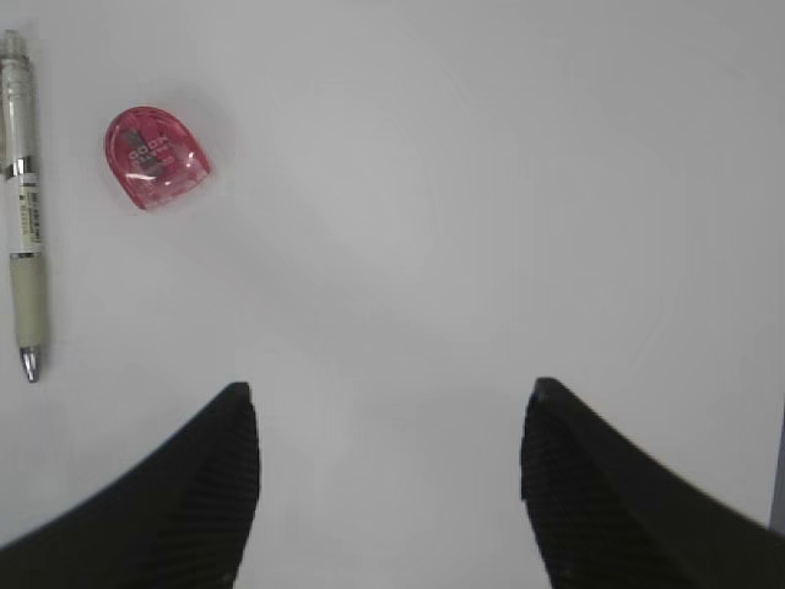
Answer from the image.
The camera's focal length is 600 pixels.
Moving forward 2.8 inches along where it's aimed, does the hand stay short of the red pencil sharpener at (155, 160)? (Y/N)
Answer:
Y
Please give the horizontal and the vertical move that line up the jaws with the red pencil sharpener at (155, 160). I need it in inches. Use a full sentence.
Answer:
To line the gripper up with the red pencil sharpener at (155, 160), it should move 3.9 inches to the left and 0.3 inches up.
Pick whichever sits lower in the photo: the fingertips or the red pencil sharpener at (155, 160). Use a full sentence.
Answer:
In the photo, the fingertips appear lower than the red pencil sharpener at (155, 160).
